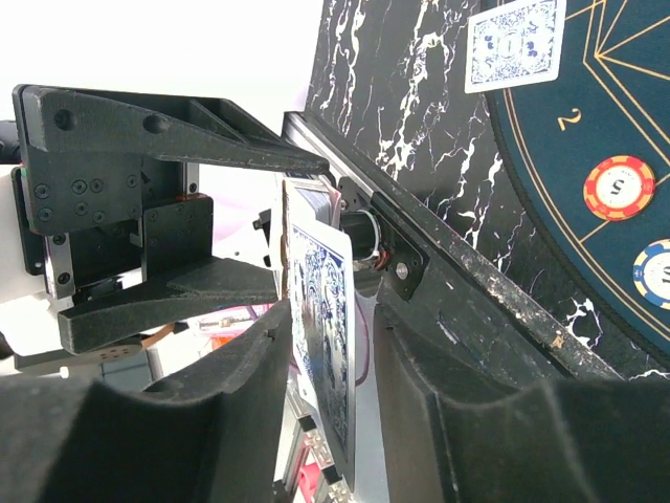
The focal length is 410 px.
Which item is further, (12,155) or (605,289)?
(605,289)

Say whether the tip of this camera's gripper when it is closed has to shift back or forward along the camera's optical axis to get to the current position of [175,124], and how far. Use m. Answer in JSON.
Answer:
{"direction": "forward", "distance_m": 0.026}

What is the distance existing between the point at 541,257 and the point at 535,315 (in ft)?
0.175

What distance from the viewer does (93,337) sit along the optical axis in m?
0.191

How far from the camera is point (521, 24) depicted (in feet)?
1.041

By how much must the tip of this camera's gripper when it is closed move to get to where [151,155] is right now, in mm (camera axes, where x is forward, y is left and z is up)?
(27, 78, 63)

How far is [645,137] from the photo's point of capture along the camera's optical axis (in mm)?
257

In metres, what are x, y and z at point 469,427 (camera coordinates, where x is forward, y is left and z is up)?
(0.046, -0.015, -0.019)

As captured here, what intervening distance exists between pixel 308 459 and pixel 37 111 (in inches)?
33.87

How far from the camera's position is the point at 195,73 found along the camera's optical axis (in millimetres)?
608

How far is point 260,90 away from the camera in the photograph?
670 millimetres

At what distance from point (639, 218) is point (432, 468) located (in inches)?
11.05

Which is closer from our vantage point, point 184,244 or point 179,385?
point 179,385

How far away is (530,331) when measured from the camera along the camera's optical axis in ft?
1.183

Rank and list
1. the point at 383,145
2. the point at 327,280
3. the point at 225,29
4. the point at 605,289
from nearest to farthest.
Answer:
the point at 327,280 → the point at 605,289 → the point at 383,145 → the point at 225,29

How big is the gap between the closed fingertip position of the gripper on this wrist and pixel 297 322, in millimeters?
25

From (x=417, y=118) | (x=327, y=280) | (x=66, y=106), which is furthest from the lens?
(x=417, y=118)

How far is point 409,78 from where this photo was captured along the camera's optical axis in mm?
443

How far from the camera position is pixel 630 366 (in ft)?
0.940

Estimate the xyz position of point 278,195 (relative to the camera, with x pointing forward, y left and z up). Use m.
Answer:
(0.196, 0.027, 0.029)

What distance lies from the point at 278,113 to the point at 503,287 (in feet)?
1.658

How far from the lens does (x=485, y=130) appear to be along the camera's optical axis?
366 millimetres

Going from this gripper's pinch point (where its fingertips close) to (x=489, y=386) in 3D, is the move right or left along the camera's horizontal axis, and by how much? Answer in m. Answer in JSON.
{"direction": "right", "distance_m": 0.029}

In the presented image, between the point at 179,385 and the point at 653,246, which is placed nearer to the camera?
the point at 179,385

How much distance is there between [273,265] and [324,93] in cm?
45.4

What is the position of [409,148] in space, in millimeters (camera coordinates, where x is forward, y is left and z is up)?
(459, -83, 120)

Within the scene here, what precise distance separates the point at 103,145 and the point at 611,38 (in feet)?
1.015
